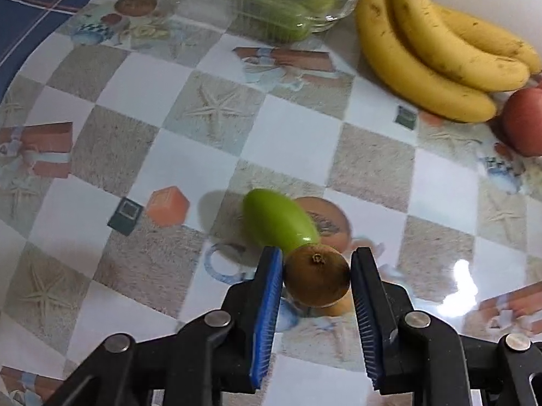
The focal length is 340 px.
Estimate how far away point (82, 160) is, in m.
0.21
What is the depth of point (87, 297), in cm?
17.4
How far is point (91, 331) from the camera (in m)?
0.17
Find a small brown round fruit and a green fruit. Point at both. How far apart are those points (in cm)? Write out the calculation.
Small brown round fruit: pixel (314, 269), depth ≈ 11.8 cm
Green fruit: pixel (275, 220), depth ≈ 19.6 cm
Gap in the image plane ≈ 2.3 cm
Depth gap = 19.6 - 11.8 = 7.8 cm
Straight-line distance = √(gap in the image plane² + depth gap²) = √(2.3² + 7.8²) = 8.1 cm
